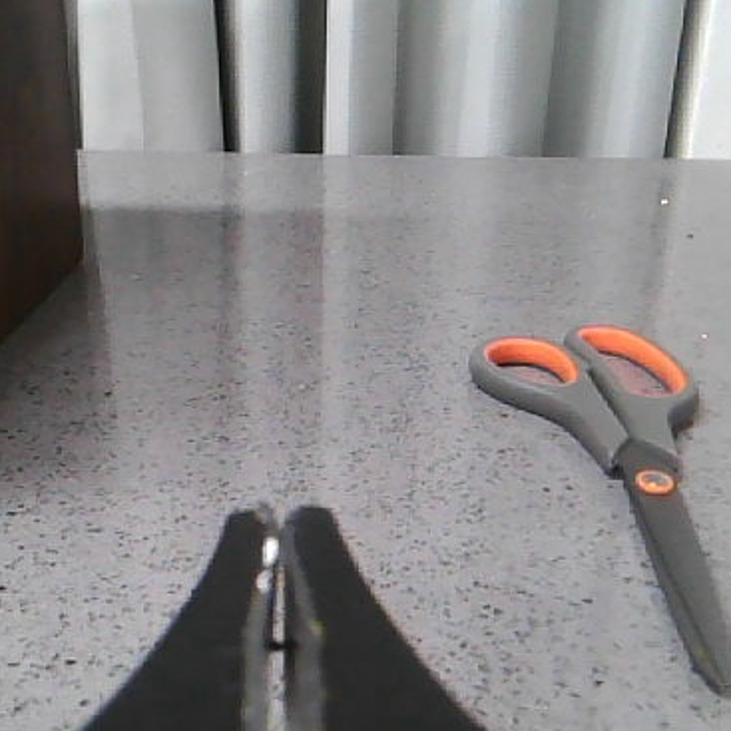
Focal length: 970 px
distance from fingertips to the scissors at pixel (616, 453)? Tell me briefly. About 223 mm straight-line.
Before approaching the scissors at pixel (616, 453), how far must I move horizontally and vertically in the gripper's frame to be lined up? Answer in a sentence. It's 108 mm right and 81 mm down.
